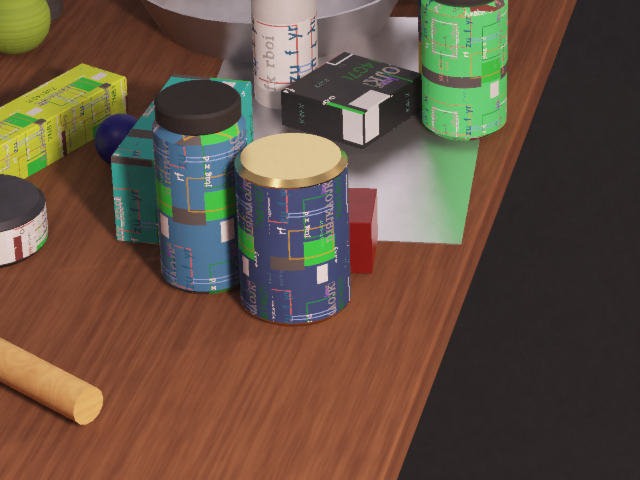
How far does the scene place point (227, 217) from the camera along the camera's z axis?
1.71m

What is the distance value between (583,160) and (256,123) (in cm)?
174.4

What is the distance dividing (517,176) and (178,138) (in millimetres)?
1970

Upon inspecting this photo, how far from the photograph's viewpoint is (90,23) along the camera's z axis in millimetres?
2133

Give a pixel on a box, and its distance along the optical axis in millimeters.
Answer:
[352, 100], 1921 millimeters

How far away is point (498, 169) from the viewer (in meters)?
1.89

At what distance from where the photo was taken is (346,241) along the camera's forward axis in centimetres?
169.0

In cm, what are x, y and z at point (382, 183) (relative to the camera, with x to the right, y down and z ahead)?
(4.5, -4.1, 186.9)

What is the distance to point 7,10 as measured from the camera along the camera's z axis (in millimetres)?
2048

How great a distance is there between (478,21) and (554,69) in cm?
206.1

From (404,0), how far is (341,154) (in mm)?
508

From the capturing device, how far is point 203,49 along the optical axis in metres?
2.06

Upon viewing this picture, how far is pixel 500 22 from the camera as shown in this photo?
6.185 ft

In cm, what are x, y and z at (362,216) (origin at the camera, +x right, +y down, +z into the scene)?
(2.9, -1.6, 174.3)

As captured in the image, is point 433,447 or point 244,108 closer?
point 244,108

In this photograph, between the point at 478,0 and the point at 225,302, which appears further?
the point at 478,0

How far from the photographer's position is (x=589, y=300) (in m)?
3.31
